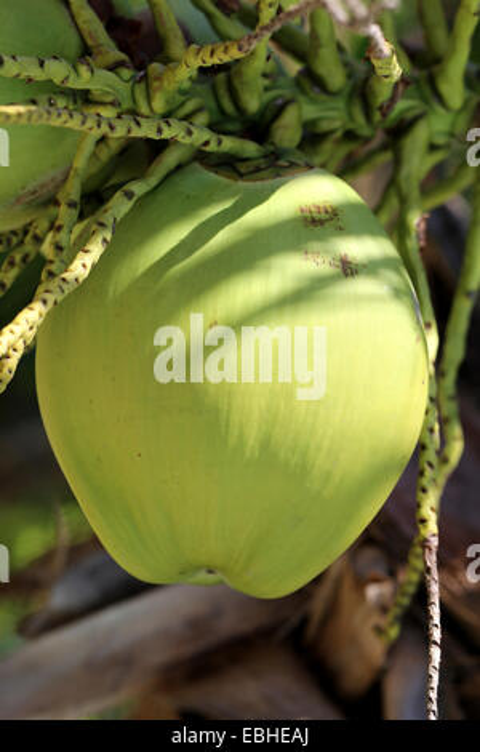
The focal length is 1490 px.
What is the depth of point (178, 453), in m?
0.740
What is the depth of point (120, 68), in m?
0.770
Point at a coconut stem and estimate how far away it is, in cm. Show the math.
Pixel: (429, 431)
Edge pixels: (415, 124), (429, 714)
Apparent span = sqrt((429 - 415)**2 + (714 - 124)**2) = 590 px
Actual span ~ 33.0 cm
Distance = focal length * actual span / apparent span = 1490 * 33.0 / 590 = 83.3 cm
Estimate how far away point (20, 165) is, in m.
0.772
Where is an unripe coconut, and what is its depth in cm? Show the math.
Pixel: (210, 392)
Edge pixels: (175, 581), (296, 175)
Apparent span = sqrt((296 - 175)**2 + (581 - 175)**2) = 424 px
Actual span ~ 21.3 cm
Distance = focal length * actual span / apparent span = 1490 * 21.3 / 424 = 74.9 cm
